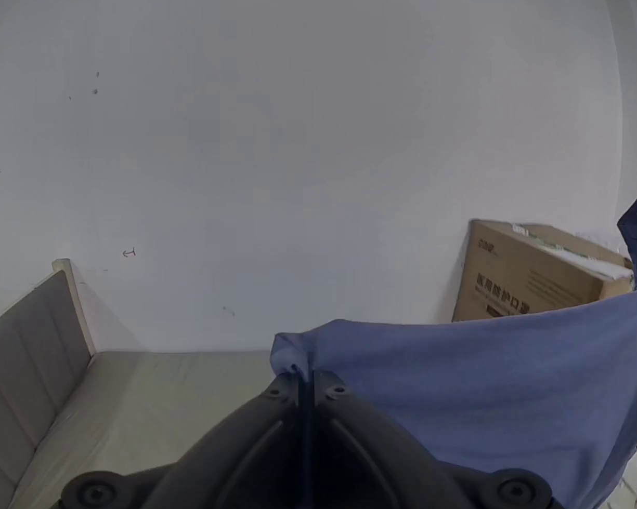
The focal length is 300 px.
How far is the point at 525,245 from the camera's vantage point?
80.2cm

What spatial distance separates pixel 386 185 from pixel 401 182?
0.06 m

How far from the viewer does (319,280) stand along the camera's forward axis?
1019 mm

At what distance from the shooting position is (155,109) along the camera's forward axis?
0.73 metres

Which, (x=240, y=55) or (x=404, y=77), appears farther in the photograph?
(x=404, y=77)

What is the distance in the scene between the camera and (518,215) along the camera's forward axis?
1114 millimetres

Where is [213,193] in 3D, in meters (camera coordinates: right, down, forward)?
(-0.318, -0.187, 0.854)

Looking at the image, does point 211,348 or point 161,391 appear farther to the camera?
point 211,348

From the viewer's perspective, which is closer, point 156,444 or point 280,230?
point 156,444

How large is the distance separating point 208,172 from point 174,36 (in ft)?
1.51

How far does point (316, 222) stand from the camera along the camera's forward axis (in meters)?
0.95

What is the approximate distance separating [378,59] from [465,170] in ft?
1.65

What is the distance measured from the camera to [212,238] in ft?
2.95

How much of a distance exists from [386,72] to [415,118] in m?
0.18

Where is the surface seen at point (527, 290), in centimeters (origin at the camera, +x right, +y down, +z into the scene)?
(66.7, 11.5, 79.4)

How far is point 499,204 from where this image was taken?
3.522 feet

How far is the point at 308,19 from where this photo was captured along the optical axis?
72.8 centimetres

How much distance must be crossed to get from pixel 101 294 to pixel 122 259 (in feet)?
0.58

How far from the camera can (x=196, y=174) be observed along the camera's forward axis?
824mm

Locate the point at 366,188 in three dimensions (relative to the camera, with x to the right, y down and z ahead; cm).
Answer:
(15.9, -21.7, 94.6)

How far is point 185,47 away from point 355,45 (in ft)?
1.73
